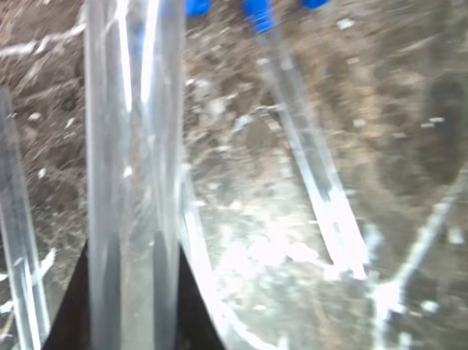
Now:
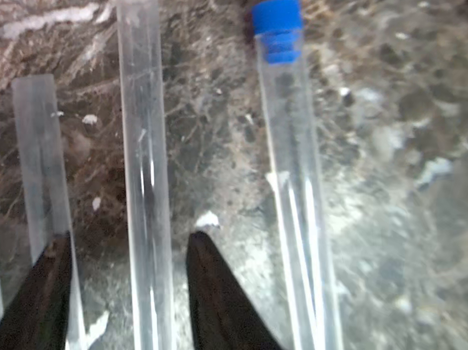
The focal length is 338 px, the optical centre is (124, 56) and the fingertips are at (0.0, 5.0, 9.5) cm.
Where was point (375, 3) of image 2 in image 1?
[201, 30]
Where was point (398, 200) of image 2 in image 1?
[226, 142]
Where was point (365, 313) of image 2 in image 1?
[215, 215]
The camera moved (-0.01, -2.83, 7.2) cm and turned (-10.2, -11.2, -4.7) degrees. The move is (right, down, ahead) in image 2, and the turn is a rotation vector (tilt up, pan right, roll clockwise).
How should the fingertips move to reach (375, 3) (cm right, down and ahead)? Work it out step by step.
Same point in image 1: (201, 30)
Lens distortion: small
With the camera's turn undone = (201, 30) rotated by (10.2, 11.2, 4.7) degrees = (283, -26)
Shift in x = 283 - 375 = -92 px
Pixels from centre = 283 - 124 = 159 px
Depth = (focal length * move right - pixels from centre * move ahead) / shift = (338 * (-0.01) - 159 * 7.2) / (-92) = (-3.38 - 1144.8) / (-92) = -1148.18 / (-92) = 12.5 cm
Right of the camera = (x - centre x) * depth / focal length = (375 - 124) * 12.5 / 338 = 9.3 cm
Down from the camera = (y - centre y) * depth / focal length = (3 - 56) * 12.5 / 338 = -2.0 cm
Offset = (right, down, depth) - fingertips = (9.3, -2.0, 12.5) - (0.0, 5.0, 9.5) = (9.3, -7.0, 3.0) cm
Would the fingertips close on that exact spot? no
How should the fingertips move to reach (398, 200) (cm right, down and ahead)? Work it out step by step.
Same point in image 1: (226, 142)
Lens distortion: small
With the camera's turn undone = (226, 142) rotated by (10.2, 11.2, 4.7) degrees = (293, 95)
Shift in x = 293 - 398 = -105 px
Pixels from centre = 293 - 124 = 169 px
Depth = (focal length * move right - pixels from centre * move ahead) / shift = (338 * (-0.01) - 169 * 7.2) / (-105) = (-3.38 - 1216.8) / (-105) = -1220.18 / (-105) = 11.6 cm
Right of the camera: about 9.5 cm
Down from the camera: about 4.7 cm
Offset = (right, down, depth) - fingertips = (9.5, 4.7, 11.6) - (0.0, 5.0, 9.5) = (9.5, -0.3, 2.1) cm
Would the fingertips close on that exact spot? no
